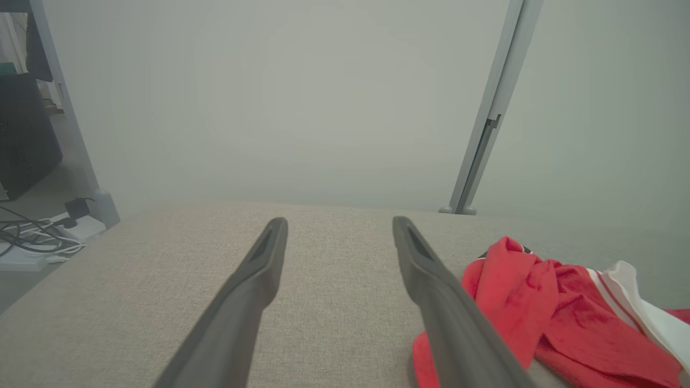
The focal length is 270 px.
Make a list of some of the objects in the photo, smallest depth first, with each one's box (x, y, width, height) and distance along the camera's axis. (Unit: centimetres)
- red cloth: [413, 237, 268, 151], 21.8 cm
- white power strip: [50, 212, 56, 32], 91.0 cm
- black power adapter: [56, 197, 39, 31], 94.3 cm

